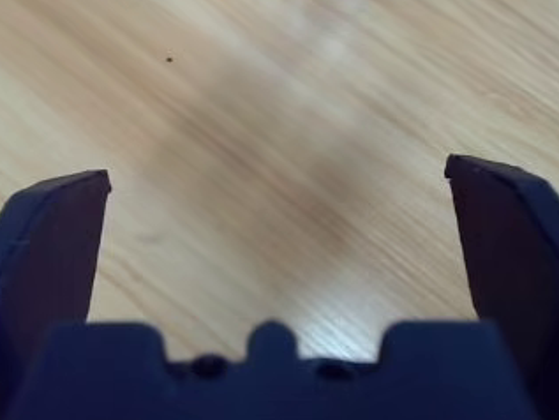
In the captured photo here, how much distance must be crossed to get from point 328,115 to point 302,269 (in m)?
0.078

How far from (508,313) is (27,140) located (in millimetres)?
243

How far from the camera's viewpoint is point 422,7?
0.881 feet

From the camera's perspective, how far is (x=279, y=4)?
0.881 ft

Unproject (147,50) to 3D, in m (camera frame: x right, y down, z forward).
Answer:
(-0.068, -0.082, 0.266)

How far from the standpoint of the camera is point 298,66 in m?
0.265

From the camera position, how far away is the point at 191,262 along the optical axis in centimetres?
25.6

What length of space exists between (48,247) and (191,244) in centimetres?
16.6

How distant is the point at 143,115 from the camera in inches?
10.34

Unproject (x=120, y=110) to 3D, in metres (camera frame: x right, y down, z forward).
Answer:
(-0.080, -0.051, 0.263)

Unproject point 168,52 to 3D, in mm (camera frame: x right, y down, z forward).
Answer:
(-57, -81, 266)

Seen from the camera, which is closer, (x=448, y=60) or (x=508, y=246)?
(x=508, y=246)

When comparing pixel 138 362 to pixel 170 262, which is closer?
pixel 138 362

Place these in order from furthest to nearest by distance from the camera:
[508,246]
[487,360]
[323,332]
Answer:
[323,332]
[508,246]
[487,360]

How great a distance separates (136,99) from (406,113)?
136 mm

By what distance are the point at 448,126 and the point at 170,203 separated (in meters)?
0.144

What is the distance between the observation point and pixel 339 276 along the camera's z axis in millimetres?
255

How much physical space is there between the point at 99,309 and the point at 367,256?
0.133 m

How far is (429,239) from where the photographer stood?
25.7 centimetres

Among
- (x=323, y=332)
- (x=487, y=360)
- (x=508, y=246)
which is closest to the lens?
(x=487, y=360)

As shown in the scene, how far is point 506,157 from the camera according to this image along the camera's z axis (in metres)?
0.261

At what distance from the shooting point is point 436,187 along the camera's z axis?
260 mm

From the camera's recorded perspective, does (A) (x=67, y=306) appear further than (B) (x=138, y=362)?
Yes
